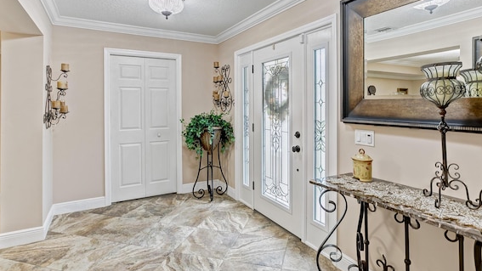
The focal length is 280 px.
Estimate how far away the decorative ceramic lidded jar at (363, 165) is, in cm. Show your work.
Opposite edges: (362, 148), (362, 181)
True span: about 23.1 cm
Span in the image = 181 - 148 = 33 px
Distance from the camera = focal length * true span / span in the image = 280 * 23.1 / 33 = 196.0 cm
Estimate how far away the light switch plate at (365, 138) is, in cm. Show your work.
Opposite edges: (354, 138), (374, 138)
True span: about 15.3 cm
Span in the image = 374 - 354 = 20 px
Distance from the camera = focal length * true span / span in the image = 280 * 15.3 / 20 = 214.2 cm
